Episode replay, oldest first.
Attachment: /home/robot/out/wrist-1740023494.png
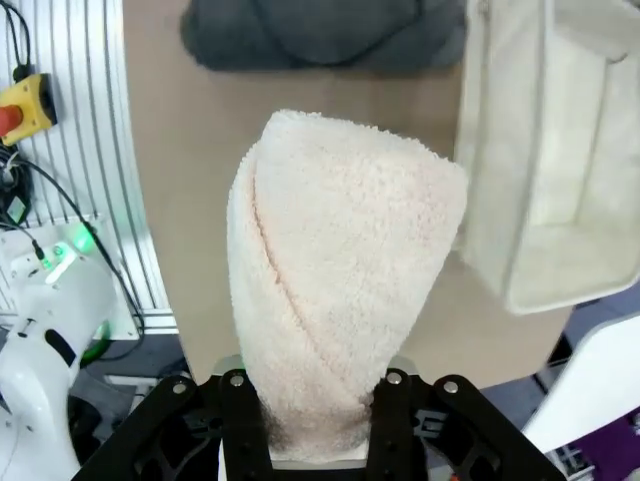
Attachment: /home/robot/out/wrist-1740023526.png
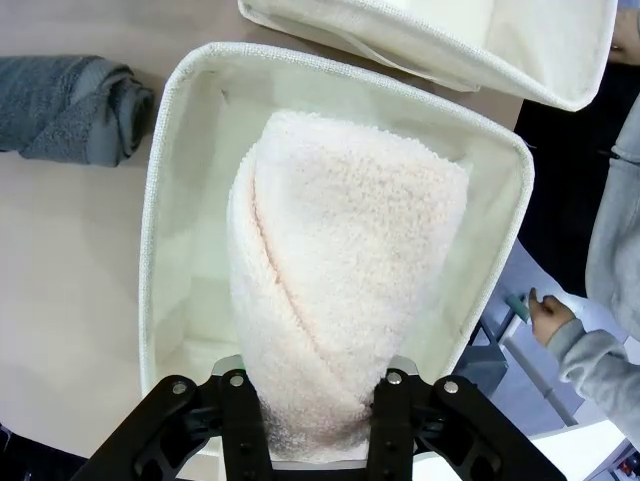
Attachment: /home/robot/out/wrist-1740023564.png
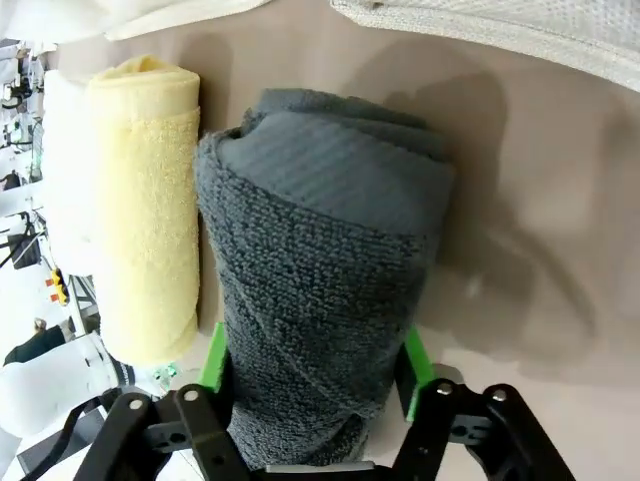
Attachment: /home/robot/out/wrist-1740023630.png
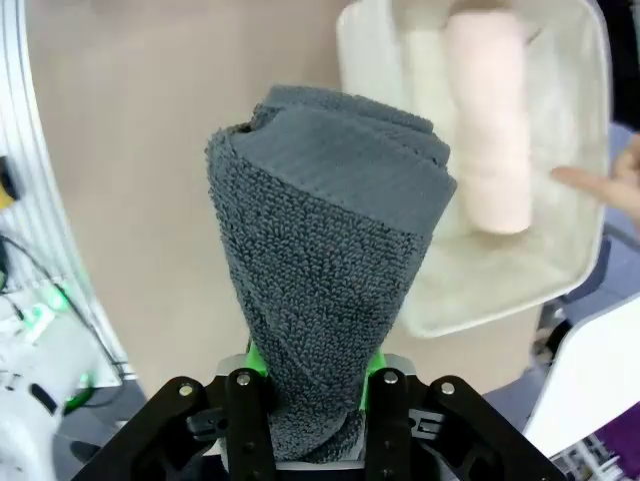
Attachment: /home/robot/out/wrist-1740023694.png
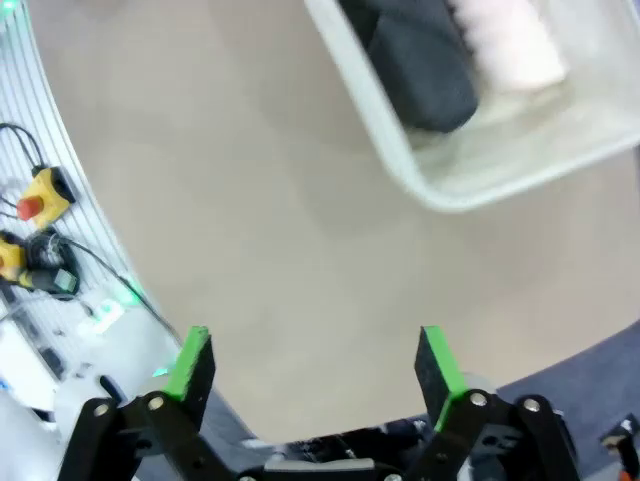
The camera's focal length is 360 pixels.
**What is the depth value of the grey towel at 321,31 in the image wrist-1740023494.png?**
~21.7 cm.

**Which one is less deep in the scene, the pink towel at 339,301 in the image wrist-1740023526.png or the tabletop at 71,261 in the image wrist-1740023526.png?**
The pink towel.

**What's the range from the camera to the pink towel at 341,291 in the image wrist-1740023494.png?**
~9.8 cm.

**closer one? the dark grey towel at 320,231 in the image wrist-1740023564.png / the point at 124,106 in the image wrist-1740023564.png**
The dark grey towel at 320,231 in the image wrist-1740023564.png.

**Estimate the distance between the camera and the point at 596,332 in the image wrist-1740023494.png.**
~57.8 cm.

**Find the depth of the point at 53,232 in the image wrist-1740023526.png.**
~27.6 cm.

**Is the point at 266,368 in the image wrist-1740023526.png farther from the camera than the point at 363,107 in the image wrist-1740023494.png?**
No.

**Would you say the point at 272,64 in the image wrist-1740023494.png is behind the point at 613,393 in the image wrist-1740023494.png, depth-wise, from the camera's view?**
No.

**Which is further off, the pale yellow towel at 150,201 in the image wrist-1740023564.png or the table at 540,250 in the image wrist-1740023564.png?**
The pale yellow towel.

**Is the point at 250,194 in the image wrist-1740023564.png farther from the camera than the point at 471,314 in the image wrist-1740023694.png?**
No.

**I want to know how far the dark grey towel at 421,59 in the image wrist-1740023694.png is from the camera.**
~22.7 cm.

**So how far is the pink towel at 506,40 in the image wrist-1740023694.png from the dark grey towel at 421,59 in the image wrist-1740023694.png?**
~7.0 cm.

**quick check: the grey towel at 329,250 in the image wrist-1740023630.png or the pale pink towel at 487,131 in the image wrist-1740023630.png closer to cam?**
The grey towel.

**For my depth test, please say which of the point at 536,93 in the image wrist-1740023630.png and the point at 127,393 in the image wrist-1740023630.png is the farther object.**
The point at 127,393 in the image wrist-1740023630.png.

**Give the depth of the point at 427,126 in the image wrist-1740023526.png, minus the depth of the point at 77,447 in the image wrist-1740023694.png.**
15.0 cm.

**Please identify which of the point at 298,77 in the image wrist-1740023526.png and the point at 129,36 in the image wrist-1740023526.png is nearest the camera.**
The point at 298,77 in the image wrist-1740023526.png.

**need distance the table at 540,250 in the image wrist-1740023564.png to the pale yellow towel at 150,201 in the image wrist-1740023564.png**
~20.4 cm.

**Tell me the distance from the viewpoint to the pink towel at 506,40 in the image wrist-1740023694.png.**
~21.2 cm.

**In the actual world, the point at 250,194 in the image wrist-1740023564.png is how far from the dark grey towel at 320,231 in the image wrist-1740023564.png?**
~2.0 cm.

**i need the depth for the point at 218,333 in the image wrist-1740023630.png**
~41.2 cm.

